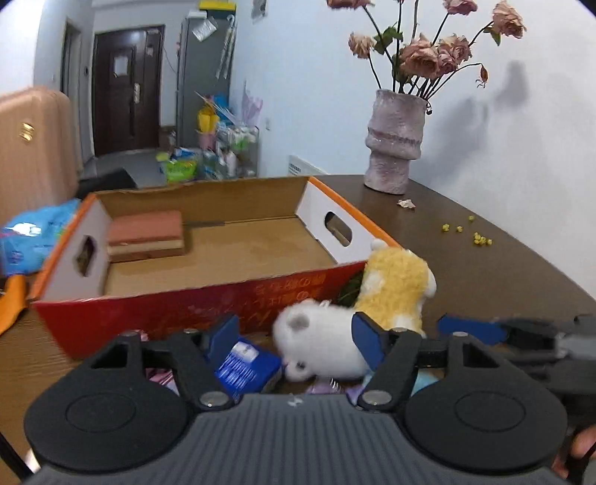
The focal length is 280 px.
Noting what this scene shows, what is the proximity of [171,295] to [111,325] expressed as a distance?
0.185ft

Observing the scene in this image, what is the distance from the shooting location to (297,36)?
48.54 inches

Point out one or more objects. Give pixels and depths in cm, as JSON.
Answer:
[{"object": "blue packet", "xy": [246, 363], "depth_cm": 18.0}, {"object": "brown-and-tan sponge", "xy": [145, 236], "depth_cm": 29.5}, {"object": "white plush toy", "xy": [320, 341], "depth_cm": 17.9}, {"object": "red cardboard box", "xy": [209, 299], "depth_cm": 18.8}]

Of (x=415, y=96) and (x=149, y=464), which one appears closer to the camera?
(x=149, y=464)

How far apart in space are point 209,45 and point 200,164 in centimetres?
128.7

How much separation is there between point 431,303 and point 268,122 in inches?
69.49

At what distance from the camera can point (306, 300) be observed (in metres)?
0.231

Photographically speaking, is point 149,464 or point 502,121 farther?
point 502,121

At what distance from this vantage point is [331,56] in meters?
1.038

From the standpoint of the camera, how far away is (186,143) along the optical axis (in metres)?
2.649

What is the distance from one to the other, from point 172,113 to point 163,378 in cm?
463.7

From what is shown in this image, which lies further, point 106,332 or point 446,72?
point 446,72

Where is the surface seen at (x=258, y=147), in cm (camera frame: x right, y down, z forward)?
(-28.2, -74.7, 195.1)

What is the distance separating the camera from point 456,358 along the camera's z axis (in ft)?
0.240

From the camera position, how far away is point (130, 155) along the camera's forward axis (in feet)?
11.686

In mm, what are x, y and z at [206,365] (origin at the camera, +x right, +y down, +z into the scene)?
(-27, 35, 74)

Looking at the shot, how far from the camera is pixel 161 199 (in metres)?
0.344

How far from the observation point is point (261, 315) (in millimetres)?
219
